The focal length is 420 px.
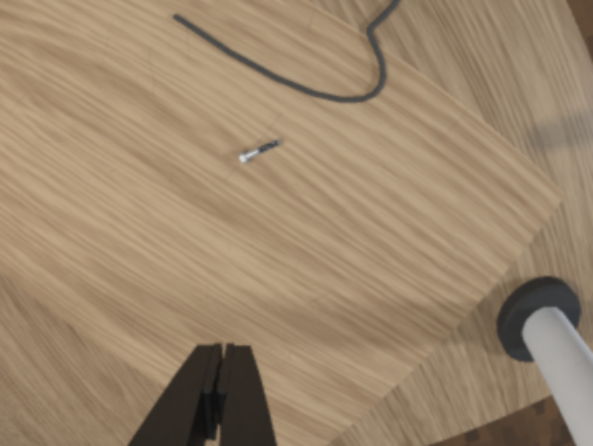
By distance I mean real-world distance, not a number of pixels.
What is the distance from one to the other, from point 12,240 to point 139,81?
25.3cm

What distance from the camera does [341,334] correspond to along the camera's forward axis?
39.5 centimetres

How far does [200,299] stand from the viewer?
399 mm

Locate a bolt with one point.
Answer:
(258, 151)

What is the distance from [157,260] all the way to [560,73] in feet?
1.333

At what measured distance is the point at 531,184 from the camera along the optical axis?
1.064ft

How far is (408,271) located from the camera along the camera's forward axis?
364 millimetres

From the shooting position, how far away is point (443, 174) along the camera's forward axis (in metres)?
0.331

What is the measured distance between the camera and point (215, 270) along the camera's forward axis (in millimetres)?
385

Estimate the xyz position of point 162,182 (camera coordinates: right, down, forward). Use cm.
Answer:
(-12.0, -3.7, 36.0)

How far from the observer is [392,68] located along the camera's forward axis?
306 mm

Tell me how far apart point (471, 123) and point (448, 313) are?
0.176 meters

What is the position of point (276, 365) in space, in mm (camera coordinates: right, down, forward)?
(-19, 149, 417)

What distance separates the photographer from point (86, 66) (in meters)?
0.328
